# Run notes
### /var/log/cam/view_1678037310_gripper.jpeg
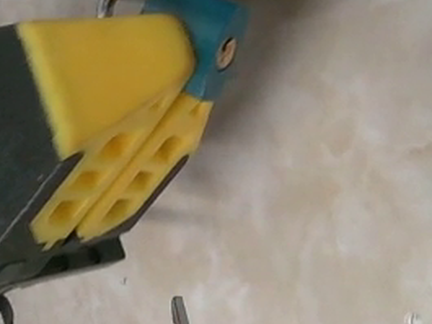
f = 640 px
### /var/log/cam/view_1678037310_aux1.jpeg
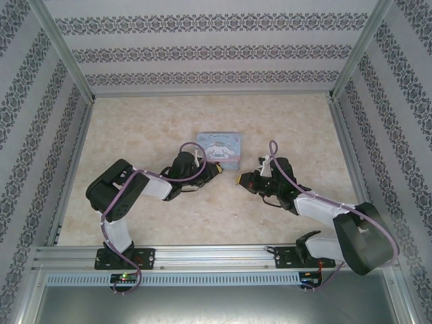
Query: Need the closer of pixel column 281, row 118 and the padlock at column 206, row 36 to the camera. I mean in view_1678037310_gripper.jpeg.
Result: Looks like the padlock at column 206, row 36.
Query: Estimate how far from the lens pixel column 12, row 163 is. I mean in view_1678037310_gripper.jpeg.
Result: Approximately 0.148 m.
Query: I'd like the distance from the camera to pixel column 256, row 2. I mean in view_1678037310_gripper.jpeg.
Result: Depth: 0.213 m.
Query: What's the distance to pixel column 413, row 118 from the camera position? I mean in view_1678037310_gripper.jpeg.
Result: Around 0.161 m.
